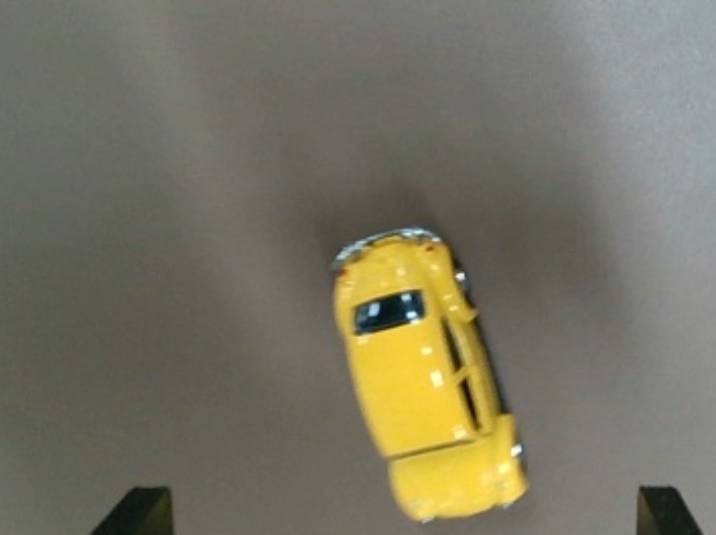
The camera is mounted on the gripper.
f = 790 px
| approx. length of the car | 104 millimeters. |
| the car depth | 262 millimeters. |
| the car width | 47 millimeters. |
